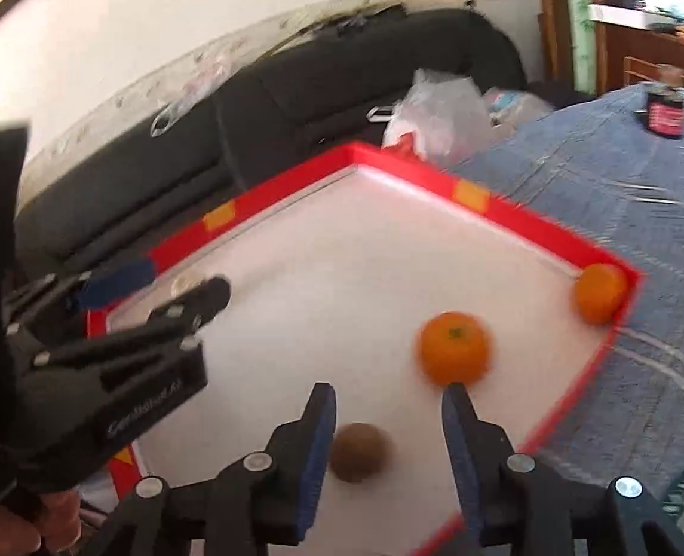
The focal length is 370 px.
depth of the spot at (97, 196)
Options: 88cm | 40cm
88cm
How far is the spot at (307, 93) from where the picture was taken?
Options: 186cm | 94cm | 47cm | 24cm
94cm
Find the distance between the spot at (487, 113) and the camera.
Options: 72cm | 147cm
72cm
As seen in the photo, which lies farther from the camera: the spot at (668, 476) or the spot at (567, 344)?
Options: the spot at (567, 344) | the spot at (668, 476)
the spot at (567, 344)
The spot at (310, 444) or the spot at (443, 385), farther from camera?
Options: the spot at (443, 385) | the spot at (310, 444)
the spot at (443, 385)
